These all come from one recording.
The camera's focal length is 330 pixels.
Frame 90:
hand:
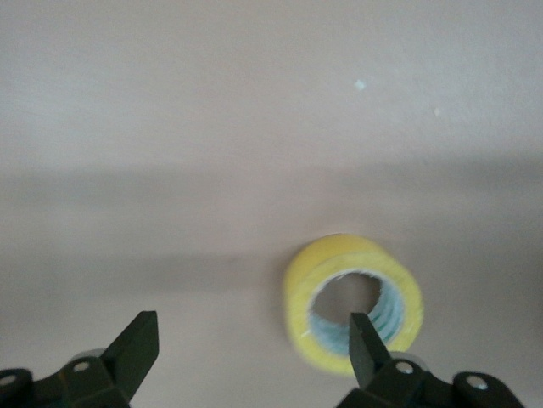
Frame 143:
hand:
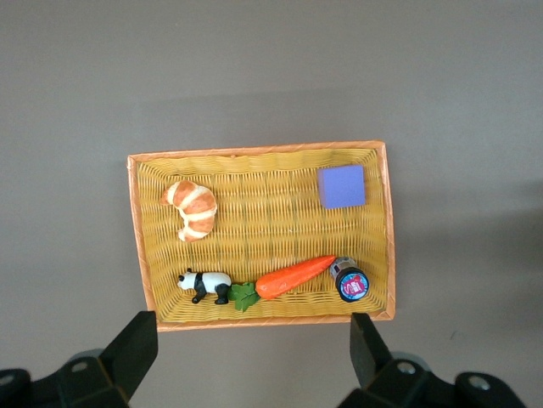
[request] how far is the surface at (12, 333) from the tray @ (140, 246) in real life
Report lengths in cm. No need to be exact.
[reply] The distance is about 32 cm.
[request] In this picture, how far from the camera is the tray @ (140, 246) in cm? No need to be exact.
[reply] It's roughly 51 cm from the lens.
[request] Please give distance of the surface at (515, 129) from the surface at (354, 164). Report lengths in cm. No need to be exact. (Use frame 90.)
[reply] Somewhere around 14 cm.
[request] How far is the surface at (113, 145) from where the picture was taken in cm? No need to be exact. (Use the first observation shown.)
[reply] 27 cm or so.
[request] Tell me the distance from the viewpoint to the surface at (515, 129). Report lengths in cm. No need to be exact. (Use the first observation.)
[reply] It's about 28 cm away.
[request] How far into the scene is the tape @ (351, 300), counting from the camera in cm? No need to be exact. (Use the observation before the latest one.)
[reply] It's about 30 cm away.
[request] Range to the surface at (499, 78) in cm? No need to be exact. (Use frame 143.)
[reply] It's roughly 55 cm from the lens.
